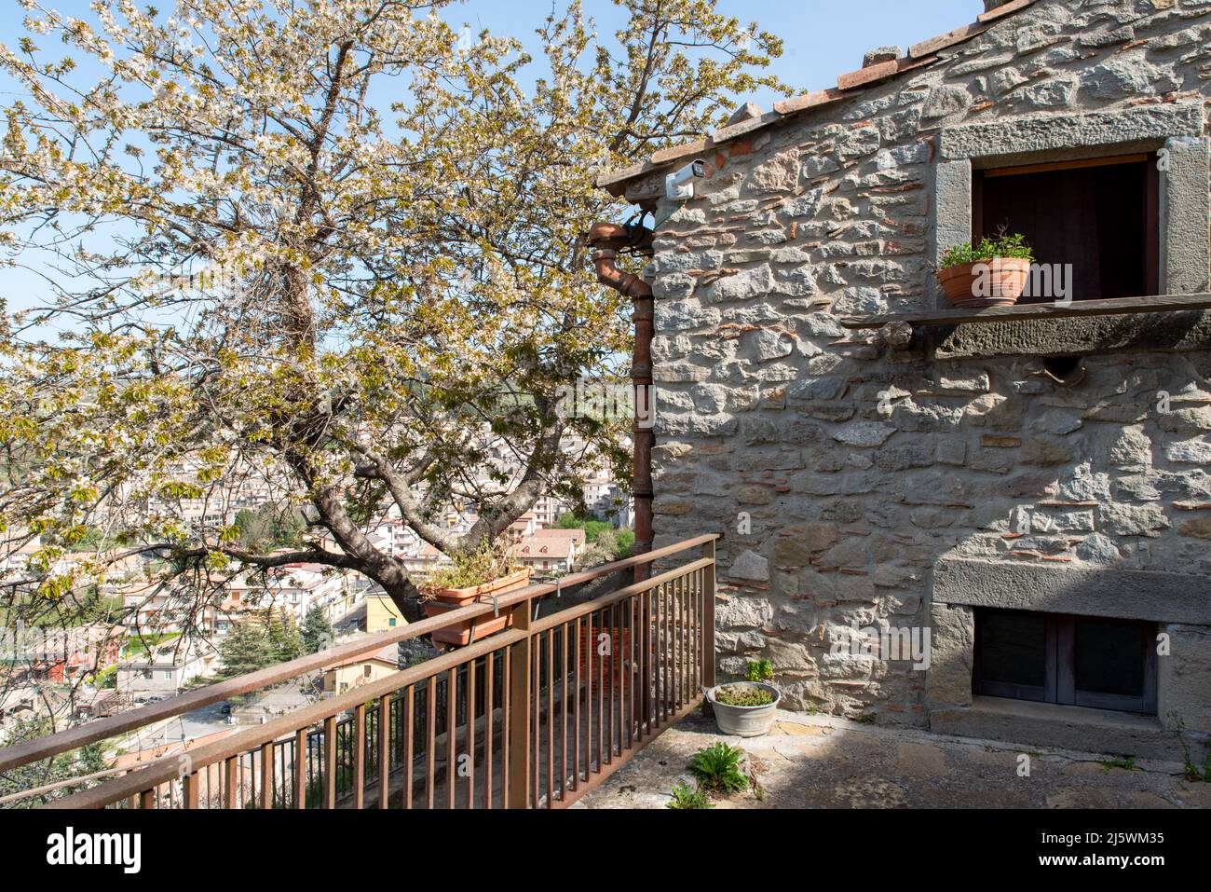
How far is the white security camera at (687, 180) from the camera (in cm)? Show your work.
Edge pixels: (665, 193), (706, 172)
Real size ≈ 25.1 cm
Size in the image = √((706 - 665)² + (193 - 172)²) = 46 px
Focal length ≈ 740 px
Depth = focal length · real size / size in the image = 740 · 25.1 / 46 = 403.8 cm
